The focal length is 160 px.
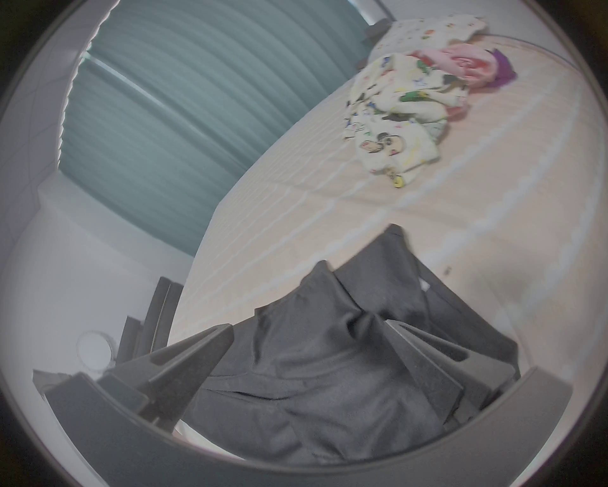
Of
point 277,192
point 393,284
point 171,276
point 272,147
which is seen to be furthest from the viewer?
point 171,276

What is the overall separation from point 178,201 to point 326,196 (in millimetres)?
2057

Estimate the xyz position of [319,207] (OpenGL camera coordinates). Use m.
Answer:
(0.027, 0.062, -0.277)

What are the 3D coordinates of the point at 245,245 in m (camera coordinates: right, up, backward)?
(-0.148, -0.004, -0.408)

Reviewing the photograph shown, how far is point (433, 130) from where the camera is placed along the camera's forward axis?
15.2 cm

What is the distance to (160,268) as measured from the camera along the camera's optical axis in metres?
1.763

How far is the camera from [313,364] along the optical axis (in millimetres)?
143

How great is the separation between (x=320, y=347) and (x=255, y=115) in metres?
1.595

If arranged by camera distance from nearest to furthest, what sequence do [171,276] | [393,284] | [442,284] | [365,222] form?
[442,284], [393,284], [365,222], [171,276]

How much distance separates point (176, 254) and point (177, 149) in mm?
1517

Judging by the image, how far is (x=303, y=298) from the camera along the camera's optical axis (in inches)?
7.78

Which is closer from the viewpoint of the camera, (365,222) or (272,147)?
(365,222)

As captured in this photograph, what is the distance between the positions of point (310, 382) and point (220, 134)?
5.597 feet

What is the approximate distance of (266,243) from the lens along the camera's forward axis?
1.113 feet

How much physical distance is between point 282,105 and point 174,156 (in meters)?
1.149

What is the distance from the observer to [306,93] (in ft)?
3.471

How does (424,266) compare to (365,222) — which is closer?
(424,266)

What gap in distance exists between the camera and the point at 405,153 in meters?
0.173

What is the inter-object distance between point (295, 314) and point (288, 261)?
90 millimetres

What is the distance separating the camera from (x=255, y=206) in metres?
0.517

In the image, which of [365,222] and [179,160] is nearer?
[365,222]

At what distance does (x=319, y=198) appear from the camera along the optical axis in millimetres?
290

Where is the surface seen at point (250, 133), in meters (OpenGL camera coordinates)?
(-0.470, 0.969, -1.239)
